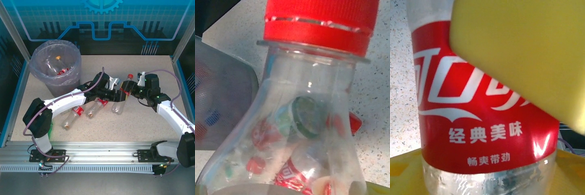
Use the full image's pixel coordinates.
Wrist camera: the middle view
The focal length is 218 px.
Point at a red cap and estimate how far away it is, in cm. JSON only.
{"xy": [321, 11], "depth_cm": 5.8}
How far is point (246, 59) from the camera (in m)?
0.519
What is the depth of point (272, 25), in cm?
6.5
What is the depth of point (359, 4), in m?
0.059
